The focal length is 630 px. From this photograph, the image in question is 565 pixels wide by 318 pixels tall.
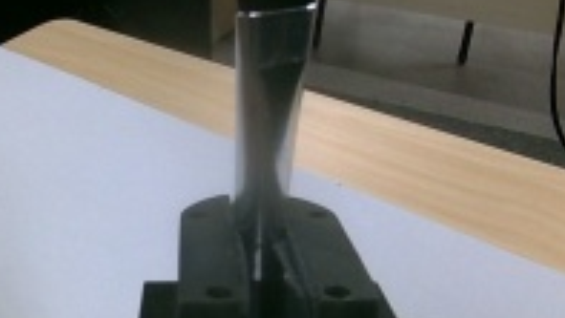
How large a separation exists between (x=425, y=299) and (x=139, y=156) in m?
0.190

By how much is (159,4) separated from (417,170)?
37.37 inches

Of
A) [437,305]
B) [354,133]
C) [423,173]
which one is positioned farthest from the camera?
[354,133]

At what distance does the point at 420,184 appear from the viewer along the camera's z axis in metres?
0.380

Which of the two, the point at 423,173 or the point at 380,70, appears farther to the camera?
the point at 380,70

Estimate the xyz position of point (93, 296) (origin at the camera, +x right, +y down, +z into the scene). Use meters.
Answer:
(-0.091, 0.066, 0.288)

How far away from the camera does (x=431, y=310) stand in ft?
0.907

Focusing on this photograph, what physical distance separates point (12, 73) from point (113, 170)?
0.563 feet

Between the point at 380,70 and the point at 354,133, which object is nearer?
the point at 354,133

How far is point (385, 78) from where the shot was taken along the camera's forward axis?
177.3cm

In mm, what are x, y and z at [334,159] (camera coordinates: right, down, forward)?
(31, 1, 403)

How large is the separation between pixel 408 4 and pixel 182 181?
4.063 ft

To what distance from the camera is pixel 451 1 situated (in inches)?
56.48

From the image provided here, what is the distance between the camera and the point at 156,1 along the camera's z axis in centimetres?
121.8

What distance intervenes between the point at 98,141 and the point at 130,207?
7.3 centimetres

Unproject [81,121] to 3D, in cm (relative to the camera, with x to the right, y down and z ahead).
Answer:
(-13.6, -2.5, 41.2)

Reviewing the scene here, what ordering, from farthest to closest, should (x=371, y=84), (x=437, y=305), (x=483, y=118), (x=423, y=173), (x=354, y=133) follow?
(x=371, y=84), (x=483, y=118), (x=354, y=133), (x=423, y=173), (x=437, y=305)

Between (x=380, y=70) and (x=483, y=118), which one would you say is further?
(x=380, y=70)

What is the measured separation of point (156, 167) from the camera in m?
0.367

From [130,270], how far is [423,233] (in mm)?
146

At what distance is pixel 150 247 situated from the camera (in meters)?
0.313

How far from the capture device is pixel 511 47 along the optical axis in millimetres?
1850

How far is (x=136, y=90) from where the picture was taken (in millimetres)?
487
